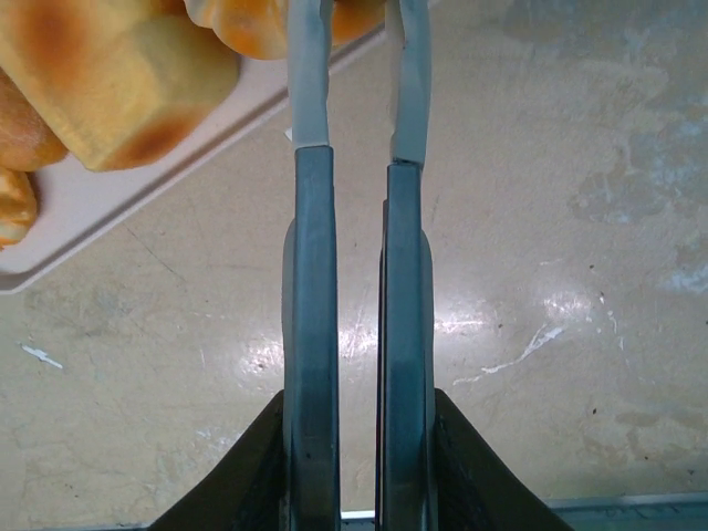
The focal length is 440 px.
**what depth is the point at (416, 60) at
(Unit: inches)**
~3.4 in.

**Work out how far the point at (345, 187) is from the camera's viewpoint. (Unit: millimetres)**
~216 mm.

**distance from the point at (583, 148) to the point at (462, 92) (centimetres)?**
~5.8 cm.

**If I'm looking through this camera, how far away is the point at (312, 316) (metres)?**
~0.072 m.

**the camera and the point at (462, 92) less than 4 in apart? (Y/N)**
N.

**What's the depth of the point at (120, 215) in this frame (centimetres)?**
~24.4 cm.

